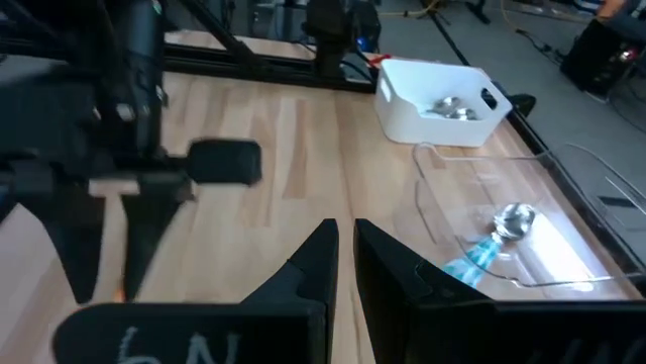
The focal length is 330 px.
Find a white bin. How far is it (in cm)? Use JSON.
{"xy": [416, 82], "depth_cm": 60.5}
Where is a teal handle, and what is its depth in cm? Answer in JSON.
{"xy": [467, 267], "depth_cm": 36.1}
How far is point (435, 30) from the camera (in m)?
3.569
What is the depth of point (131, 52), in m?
0.199
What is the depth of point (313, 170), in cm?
46.4
